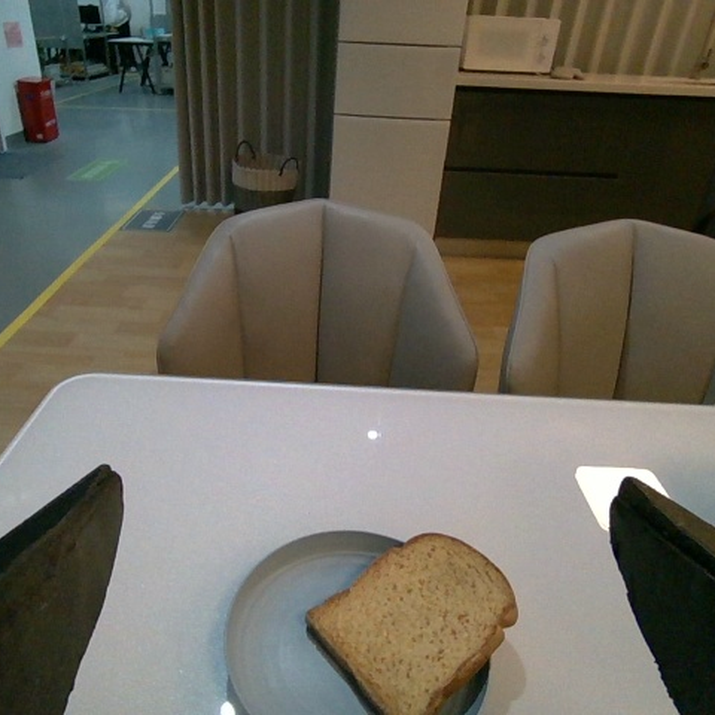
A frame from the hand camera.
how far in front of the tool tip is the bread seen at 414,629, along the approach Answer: 0.20 m.
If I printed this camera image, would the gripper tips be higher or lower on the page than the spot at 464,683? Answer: Higher.
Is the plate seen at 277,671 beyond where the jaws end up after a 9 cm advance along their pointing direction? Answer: Yep.
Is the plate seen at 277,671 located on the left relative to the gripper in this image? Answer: Yep.
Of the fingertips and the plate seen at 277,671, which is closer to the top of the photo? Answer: The fingertips.
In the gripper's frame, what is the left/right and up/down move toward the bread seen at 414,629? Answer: Right by 0.07 m and down by 0.32 m.
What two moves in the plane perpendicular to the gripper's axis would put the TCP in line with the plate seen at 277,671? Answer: Left by 0.03 m and down by 0.35 m.
